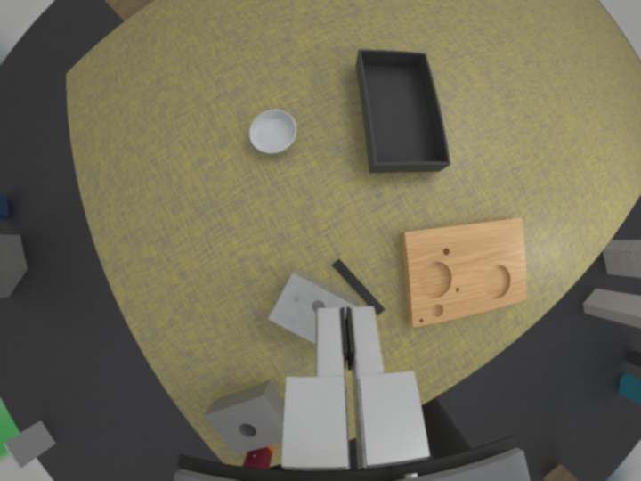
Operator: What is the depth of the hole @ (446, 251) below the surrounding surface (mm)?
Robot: 9 mm.
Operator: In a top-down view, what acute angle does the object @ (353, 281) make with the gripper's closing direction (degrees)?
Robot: 49°.
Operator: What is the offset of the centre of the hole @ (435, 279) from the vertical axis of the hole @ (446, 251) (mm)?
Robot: 44 mm.
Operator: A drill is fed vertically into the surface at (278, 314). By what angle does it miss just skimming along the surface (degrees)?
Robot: 90°.
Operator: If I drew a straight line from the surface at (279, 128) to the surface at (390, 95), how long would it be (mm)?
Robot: 187 mm.
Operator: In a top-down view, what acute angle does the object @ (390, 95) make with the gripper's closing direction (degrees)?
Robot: 87°.
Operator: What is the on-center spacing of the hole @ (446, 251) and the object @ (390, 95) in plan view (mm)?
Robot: 227 mm.
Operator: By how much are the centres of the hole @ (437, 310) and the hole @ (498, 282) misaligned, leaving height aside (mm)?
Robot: 116 mm.
